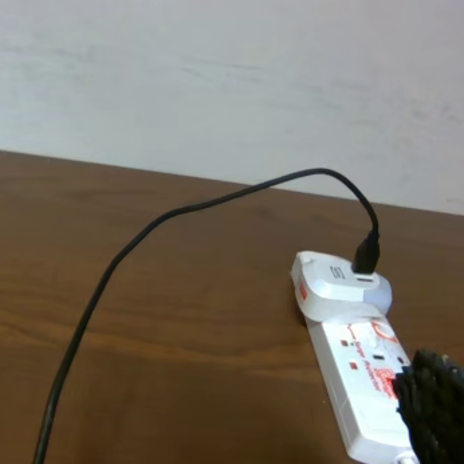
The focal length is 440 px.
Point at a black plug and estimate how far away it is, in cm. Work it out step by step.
Position in the image: (368, 255)
Opposite edges: (361, 272), (374, 232)
Span in pixels = √((374 − 361)² + (272 − 232)²) = 42 px
Real span ≈ 3.4 cm
Depth = focal length × real span / span in pixels = 440 × 3.4 / 42 = 35.6 cm
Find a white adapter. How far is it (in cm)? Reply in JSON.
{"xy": [343, 297], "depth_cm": 33.2}
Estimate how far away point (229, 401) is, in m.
0.297
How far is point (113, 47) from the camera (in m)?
0.545
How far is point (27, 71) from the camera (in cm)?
56.5
